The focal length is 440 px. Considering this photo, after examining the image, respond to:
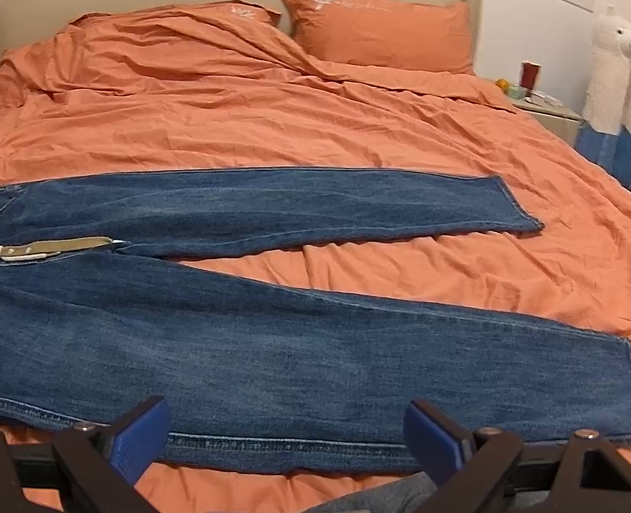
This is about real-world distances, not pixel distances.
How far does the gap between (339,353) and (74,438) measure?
37.5cm

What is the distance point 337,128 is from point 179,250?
529 mm

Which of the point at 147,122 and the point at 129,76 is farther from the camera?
the point at 129,76

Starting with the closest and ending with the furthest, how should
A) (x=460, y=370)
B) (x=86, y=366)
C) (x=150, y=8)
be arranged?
(x=86, y=366), (x=460, y=370), (x=150, y=8)

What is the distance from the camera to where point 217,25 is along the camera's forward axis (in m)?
1.162

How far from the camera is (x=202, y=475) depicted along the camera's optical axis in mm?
321

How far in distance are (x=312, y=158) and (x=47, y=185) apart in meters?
0.466

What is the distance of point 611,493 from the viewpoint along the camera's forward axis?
0.055 meters

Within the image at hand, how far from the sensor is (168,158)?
2.440 feet

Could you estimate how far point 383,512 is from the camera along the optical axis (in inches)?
9.22

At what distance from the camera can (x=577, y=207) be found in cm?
76.3

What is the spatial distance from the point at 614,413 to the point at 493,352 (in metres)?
0.163

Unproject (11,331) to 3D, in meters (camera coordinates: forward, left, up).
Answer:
(0.382, 0.321, -0.073)

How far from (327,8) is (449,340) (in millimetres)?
1256

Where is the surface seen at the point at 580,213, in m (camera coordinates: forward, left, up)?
(0.746, -0.515, 0.094)

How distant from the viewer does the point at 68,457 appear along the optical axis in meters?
0.068

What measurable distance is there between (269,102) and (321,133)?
0.213 metres

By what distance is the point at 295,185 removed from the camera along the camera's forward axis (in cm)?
70.0

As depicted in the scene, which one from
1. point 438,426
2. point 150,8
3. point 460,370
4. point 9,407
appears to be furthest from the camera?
point 150,8

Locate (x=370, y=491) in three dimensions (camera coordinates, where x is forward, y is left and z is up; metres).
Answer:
(0.250, -0.037, -0.148)

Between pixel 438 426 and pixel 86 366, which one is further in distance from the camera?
pixel 86 366

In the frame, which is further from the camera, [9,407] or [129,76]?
[129,76]

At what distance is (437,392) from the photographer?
0.403m
